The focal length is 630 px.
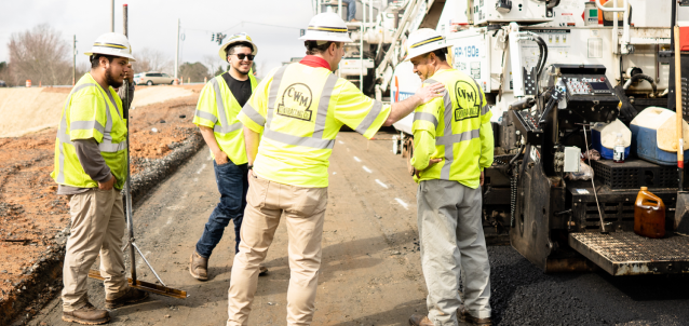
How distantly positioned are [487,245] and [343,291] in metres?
1.66

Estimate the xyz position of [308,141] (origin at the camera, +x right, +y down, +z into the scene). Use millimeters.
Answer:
(-213, -124, 3687)

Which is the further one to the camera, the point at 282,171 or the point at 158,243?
the point at 158,243

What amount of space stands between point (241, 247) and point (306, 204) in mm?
514

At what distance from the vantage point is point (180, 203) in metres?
8.43

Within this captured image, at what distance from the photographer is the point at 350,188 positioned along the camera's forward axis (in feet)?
31.0

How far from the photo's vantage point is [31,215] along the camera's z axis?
701 centimetres

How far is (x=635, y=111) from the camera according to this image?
17.6 ft

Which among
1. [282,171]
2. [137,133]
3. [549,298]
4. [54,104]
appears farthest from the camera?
[54,104]

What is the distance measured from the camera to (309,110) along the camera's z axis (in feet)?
12.0

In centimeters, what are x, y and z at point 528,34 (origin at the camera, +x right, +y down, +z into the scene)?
(214, -150, 725)

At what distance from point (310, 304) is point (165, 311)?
1397 mm

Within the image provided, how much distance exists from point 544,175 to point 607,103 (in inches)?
33.4

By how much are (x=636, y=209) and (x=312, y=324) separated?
252 cm

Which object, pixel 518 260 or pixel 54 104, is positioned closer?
pixel 518 260

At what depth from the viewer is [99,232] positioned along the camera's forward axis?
4.35 meters

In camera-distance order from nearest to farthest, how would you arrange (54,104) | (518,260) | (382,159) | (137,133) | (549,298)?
(549,298) → (518,260) → (382,159) → (137,133) → (54,104)

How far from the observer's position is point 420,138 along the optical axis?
4.03 m

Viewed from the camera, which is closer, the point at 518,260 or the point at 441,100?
the point at 441,100

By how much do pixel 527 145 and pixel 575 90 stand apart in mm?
626

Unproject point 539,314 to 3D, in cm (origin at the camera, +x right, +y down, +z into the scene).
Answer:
(133, 104, 432)

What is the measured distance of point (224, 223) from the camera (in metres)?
5.28

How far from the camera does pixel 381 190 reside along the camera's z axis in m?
9.23
